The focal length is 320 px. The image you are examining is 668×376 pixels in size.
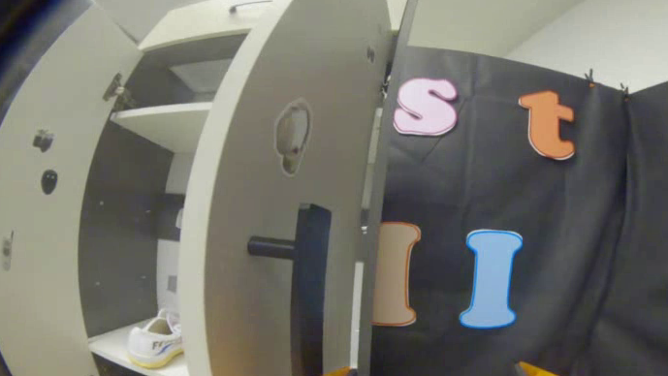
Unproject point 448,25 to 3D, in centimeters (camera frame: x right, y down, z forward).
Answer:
(83.4, -167.7, 226.9)

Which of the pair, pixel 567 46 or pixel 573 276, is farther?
pixel 567 46

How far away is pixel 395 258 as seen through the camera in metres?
0.816

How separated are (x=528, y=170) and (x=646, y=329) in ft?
2.187

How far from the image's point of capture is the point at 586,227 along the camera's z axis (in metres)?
0.682

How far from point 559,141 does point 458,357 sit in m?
0.843

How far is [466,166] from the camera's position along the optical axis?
2.749 ft

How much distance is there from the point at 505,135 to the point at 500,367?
82.5 cm

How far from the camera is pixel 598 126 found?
0.764 metres

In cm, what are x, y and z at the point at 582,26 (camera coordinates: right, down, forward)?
(140.3, -132.7, 127.5)

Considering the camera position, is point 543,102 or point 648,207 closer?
point 648,207

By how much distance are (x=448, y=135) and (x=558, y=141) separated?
37.1cm

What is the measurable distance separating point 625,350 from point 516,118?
915 mm

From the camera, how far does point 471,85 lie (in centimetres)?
91.9

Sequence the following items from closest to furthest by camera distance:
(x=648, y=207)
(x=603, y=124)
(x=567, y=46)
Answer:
(x=648, y=207) < (x=603, y=124) < (x=567, y=46)

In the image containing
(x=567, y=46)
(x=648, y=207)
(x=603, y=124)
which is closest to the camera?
(x=648, y=207)

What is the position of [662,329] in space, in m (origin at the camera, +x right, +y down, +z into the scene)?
(0.831, 0.392, 0.368)

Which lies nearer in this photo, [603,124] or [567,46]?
[603,124]

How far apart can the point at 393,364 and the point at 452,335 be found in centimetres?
20.3

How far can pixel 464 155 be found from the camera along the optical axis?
84.8 cm

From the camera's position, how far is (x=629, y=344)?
1.505ft

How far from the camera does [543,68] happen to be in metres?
0.888

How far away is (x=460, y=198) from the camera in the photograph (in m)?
0.817
